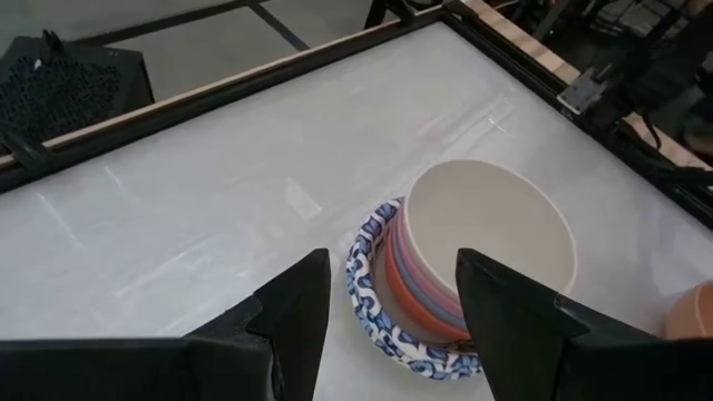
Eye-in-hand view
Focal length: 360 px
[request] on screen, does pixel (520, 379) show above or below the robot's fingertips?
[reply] Below
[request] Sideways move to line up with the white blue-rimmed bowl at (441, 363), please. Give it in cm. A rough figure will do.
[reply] Right by 5 cm
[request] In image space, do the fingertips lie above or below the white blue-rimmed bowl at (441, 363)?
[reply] Above
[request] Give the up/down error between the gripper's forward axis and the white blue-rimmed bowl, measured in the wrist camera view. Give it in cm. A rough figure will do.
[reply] Down by 14 cm
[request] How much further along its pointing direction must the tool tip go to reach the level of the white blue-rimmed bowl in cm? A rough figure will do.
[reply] 10 cm
